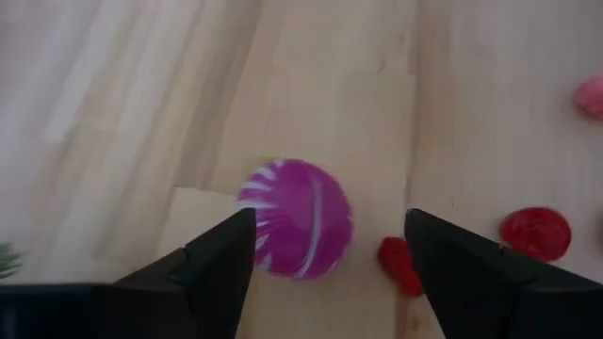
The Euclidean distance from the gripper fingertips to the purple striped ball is 2 cm.
